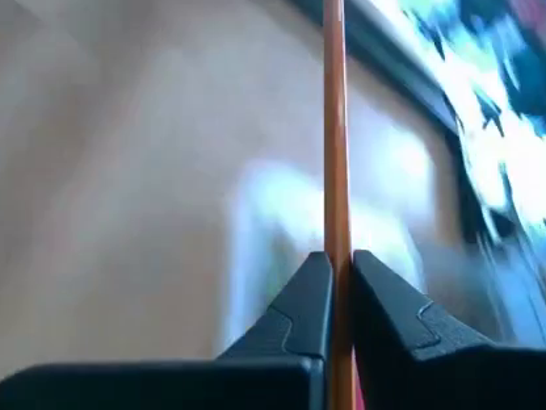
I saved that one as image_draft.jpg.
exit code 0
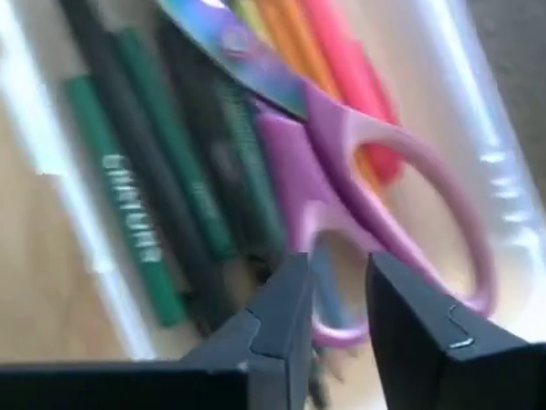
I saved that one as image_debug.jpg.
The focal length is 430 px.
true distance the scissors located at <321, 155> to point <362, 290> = 4.9 centimeters
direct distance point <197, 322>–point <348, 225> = 5.7 centimeters
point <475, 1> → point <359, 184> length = 10.6 centimeters
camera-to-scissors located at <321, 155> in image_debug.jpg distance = 14.0 centimeters
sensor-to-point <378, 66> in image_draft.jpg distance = 49.5 centimeters
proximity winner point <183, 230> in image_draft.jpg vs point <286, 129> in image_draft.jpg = Point <183, 230> in image_draft.jpg
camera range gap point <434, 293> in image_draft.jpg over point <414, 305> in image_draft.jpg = 27.5 centimeters
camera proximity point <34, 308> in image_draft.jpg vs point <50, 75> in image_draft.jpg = Point <34, 308> in image_draft.jpg
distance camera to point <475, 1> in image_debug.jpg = 17.7 centimeters
